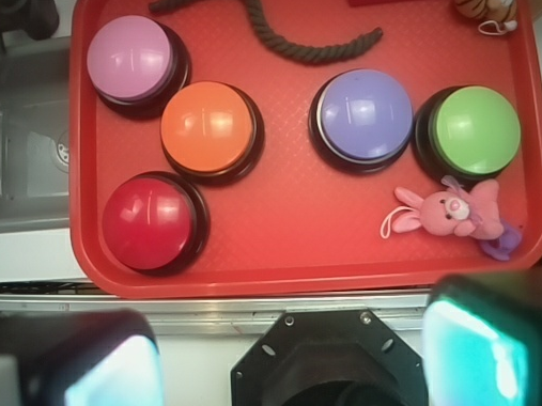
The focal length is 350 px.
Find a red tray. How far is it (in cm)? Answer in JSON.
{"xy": [292, 265], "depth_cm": 29.2}
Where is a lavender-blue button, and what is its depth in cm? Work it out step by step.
Pixel: (367, 113)
Endpoints: (316, 117), (412, 117)
Span in the image = 412 − 316 = 96 px
Real span ≈ 7.5 cm
Depth = focal length × real span / span in the image = 350 × 7.5 / 96 = 27.3 cm
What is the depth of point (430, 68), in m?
0.30
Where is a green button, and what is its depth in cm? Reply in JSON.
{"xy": [478, 129], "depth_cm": 26.8}
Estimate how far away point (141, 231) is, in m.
0.27
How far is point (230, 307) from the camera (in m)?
0.29
